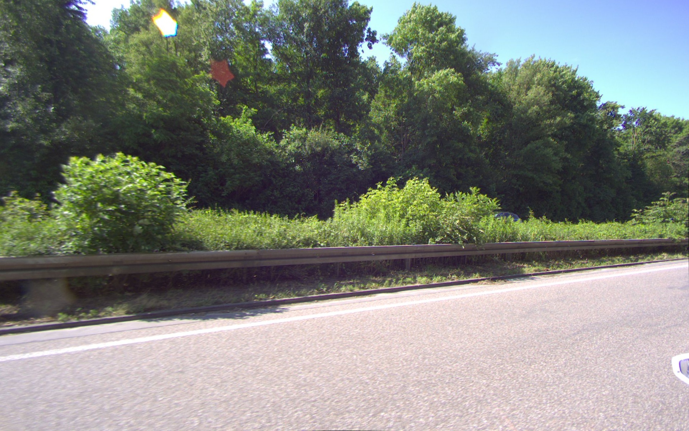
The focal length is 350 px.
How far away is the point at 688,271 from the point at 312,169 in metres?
20.2

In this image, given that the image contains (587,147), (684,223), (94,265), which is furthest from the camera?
(587,147)

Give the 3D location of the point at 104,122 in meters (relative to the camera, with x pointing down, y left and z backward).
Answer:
(-5.62, 14.83, -21.59)

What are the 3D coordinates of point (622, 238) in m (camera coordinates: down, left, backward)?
(0.77, -10.77, -13.82)

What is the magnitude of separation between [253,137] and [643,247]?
21.3 metres

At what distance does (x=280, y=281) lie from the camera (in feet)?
22.4

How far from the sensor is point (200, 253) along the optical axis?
5.90m

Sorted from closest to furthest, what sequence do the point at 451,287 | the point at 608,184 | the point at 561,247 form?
the point at 451,287, the point at 561,247, the point at 608,184

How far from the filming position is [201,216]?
7736 mm

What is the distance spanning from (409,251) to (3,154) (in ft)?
67.8

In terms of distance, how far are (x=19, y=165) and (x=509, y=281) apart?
71.3 feet

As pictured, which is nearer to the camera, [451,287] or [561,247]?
[451,287]

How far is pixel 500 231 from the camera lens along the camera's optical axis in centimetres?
1087

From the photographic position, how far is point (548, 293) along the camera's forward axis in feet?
23.2

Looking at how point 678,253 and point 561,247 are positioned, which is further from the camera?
point 678,253

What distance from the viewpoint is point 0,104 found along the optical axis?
1922 centimetres

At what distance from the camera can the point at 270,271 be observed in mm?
6868

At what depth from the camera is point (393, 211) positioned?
9447mm

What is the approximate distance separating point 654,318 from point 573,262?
20.4 feet

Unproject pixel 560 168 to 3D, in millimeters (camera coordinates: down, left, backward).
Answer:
(-5718, -25859, -42773)

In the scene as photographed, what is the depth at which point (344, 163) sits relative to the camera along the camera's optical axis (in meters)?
25.9

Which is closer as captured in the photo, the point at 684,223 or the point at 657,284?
the point at 657,284

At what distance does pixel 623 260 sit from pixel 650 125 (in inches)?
2074
